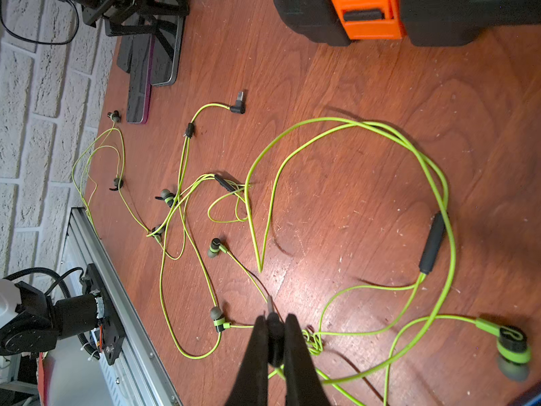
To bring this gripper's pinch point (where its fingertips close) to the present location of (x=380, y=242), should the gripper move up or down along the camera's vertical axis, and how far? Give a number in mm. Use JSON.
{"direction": "up", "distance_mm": 24}

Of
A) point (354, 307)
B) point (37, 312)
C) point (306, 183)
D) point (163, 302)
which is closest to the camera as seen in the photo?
point (354, 307)

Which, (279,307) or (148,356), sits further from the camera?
(148,356)

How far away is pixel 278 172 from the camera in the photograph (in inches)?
8.28

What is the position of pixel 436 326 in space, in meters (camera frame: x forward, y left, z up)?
(0.136, -0.101, -0.070)

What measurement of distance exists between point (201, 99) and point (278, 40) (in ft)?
0.40

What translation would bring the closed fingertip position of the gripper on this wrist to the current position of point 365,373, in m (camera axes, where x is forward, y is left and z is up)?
(0.059, -0.061, -0.059)

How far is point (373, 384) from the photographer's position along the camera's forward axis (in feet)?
0.51

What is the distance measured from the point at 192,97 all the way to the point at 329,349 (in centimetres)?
30.5

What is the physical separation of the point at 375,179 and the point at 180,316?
11.05 inches

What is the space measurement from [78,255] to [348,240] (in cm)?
62.0

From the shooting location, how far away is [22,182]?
1.714 ft

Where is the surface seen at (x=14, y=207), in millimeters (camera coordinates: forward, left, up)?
(529, 573, -10)

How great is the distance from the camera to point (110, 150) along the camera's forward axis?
0.47 meters

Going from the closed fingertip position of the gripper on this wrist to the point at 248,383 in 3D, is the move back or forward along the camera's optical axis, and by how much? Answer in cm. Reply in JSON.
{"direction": "back", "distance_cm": 3.6}

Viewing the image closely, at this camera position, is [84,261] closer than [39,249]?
Yes

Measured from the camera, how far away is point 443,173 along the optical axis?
13.6 centimetres

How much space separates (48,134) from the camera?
0.52m

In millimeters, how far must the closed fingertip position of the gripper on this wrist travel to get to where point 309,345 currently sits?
111

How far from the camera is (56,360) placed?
58.4cm

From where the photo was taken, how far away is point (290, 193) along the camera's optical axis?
0.20 m

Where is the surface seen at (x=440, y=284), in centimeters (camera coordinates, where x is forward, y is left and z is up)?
(13.6, -10.3, -4.6)

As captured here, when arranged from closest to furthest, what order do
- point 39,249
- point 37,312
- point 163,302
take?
point 163,302
point 37,312
point 39,249

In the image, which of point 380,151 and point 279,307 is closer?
point 380,151

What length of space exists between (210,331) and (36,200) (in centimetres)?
57.7

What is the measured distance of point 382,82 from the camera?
0.16m

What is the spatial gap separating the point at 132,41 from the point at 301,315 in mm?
500
